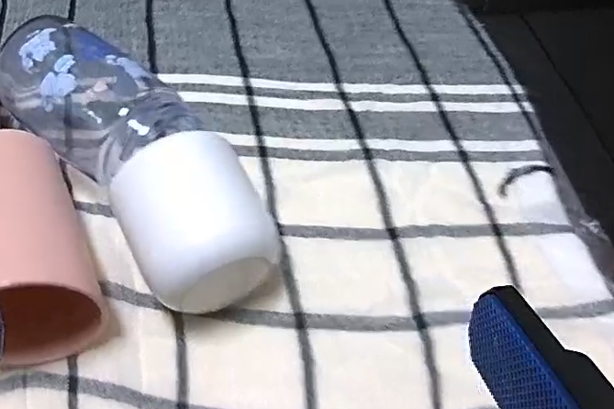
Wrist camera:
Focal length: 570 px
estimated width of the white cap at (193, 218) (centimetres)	6
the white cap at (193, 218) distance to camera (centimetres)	24
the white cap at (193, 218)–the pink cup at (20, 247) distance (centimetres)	8
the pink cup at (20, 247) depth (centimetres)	23
